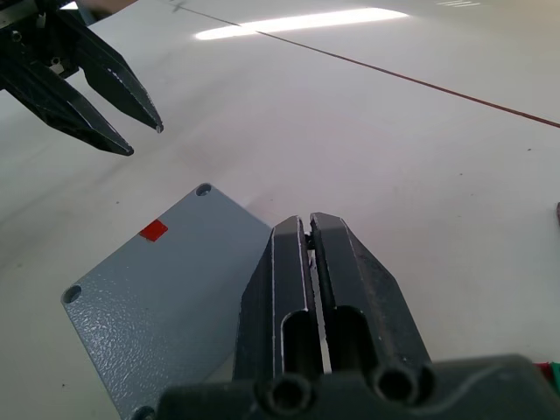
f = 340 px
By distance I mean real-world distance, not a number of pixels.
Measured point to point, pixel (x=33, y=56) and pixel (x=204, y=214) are 107 mm apart.
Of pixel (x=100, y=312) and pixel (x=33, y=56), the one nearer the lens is pixel (x=100, y=312).
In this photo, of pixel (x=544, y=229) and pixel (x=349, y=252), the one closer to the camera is pixel (x=349, y=252).
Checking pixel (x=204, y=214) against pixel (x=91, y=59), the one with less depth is pixel (x=204, y=214).
